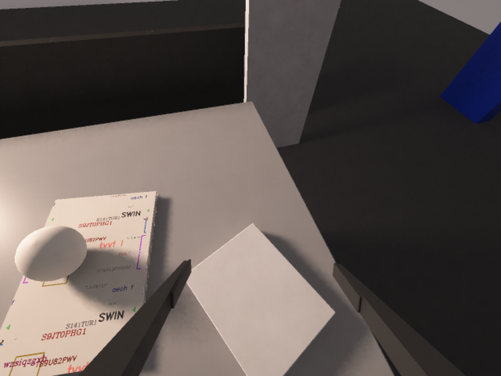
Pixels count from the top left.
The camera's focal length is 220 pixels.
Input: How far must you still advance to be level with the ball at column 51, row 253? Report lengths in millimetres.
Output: The ball at column 51, row 253 is 73 mm ahead.
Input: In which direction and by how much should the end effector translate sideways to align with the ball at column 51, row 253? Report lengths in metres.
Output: It's 0.199 m to the left.
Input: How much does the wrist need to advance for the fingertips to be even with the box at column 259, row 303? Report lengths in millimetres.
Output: The box at column 259, row 303 is 81 mm ahead.
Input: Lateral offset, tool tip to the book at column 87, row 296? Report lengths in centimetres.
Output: It's 18.3 cm to the left.
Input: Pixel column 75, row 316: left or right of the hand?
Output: Looks like left.
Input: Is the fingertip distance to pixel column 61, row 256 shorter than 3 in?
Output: no
